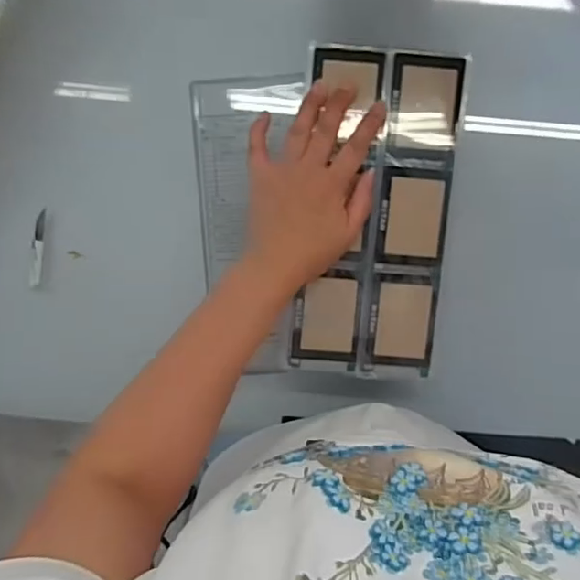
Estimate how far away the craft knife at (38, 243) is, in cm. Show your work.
Edge pixels: (41, 210), (35, 287)
Physical span parallel to the image plane ≈ 8.1 cm
Span in the image = √((41 − 35)² + (287 − 210)²) = 77 px
Focal length ≈ 550 px
Distance = focal length × physical span ÷ span in the image = 550 × 8.1 ÷ 77 = 57.9 cm
